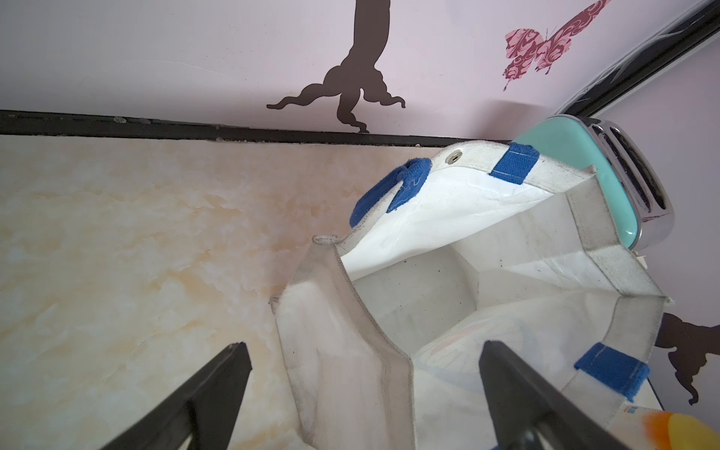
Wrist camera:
Test item: indicate whether the tall orange plastic dish-soap bottle at (646, 428) is located left or right of the gripper. It's right for the tall orange plastic dish-soap bottle at (646, 428).
image from the wrist: is it up or down to get on the tall orange plastic dish-soap bottle at (646, 428) The answer is down.
